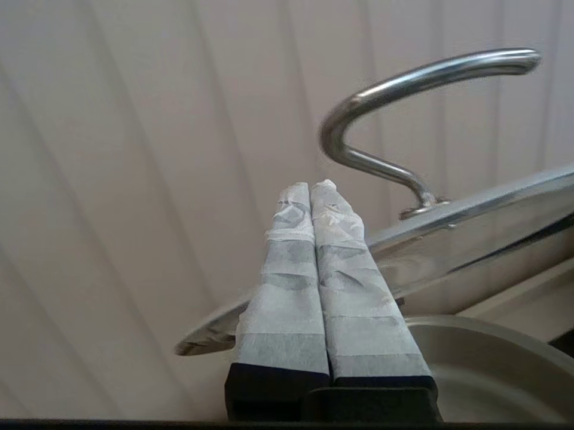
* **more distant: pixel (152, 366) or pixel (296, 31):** Pixel (152, 366)
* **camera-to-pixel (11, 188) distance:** 299 mm
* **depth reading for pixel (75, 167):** 309 mm
